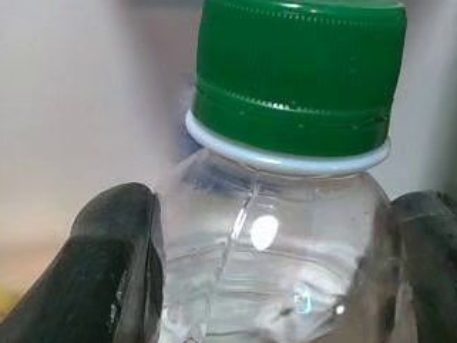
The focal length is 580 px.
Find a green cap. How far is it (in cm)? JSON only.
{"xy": [299, 59], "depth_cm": 7.0}
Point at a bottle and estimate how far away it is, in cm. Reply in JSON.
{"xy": [302, 254], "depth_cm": 8.5}
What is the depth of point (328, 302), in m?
0.088
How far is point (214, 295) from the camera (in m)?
0.087
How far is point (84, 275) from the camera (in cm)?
6.8
